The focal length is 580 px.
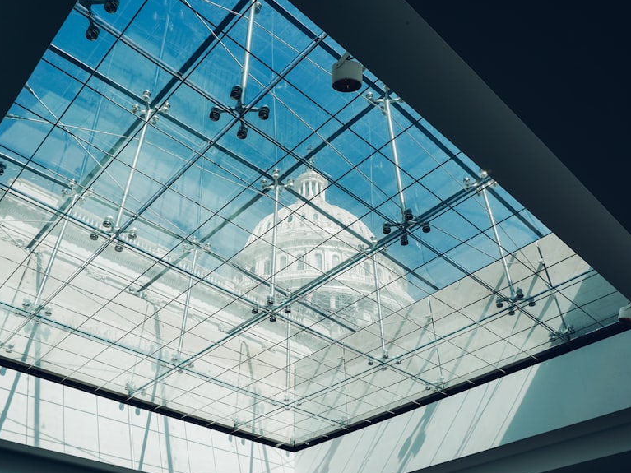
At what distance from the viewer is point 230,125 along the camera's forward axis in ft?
44.6

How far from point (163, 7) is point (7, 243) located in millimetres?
8971

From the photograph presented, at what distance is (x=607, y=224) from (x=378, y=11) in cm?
666

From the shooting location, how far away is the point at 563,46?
685 centimetres

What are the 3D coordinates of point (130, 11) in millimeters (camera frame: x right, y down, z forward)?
(-3595, -4363, 11268)

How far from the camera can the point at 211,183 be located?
15202mm

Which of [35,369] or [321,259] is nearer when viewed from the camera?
[321,259]

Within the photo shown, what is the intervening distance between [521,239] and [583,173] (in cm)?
853

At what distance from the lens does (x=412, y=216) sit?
15.9m

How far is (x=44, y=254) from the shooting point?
16.8 metres

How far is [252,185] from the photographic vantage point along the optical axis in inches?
606

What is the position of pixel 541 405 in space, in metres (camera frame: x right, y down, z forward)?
(7.61, 5.69, 19.64)

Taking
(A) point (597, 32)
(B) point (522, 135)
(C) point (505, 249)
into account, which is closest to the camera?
(A) point (597, 32)

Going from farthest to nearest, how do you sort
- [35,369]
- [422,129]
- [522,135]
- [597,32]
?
[35,369] → [422,129] → [522,135] → [597,32]

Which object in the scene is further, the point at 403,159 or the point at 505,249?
the point at 505,249

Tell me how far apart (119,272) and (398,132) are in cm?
951

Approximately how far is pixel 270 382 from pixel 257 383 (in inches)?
20.0

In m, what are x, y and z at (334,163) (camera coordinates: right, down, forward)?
(0.48, -1.84, 14.64)

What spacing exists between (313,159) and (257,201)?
85.8 inches

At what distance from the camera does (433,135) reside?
13.8 metres

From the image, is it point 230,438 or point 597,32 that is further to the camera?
point 230,438

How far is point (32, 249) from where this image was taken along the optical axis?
1669 cm

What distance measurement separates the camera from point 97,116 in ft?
43.7
